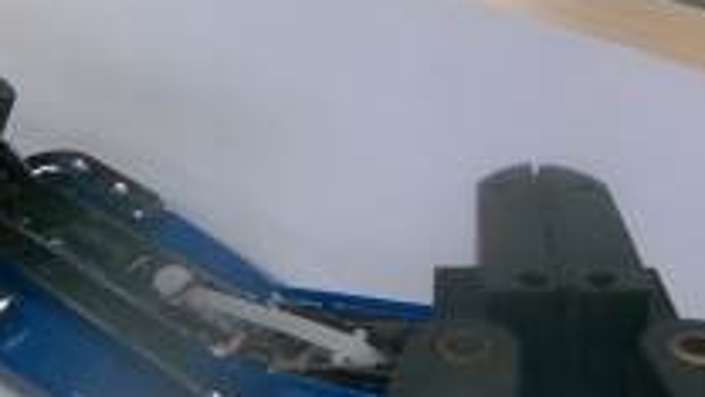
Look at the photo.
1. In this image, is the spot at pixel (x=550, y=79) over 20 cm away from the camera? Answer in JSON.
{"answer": true}
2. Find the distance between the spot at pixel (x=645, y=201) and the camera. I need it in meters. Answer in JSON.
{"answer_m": 0.224}
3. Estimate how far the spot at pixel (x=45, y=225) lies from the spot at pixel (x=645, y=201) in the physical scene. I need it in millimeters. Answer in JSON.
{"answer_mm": 169}
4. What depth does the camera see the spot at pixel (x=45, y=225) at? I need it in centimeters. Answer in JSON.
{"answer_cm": 19.1}
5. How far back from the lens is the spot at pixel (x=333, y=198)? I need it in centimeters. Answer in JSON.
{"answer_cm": 23.3}
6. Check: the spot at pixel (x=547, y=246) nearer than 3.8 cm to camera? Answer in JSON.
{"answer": false}
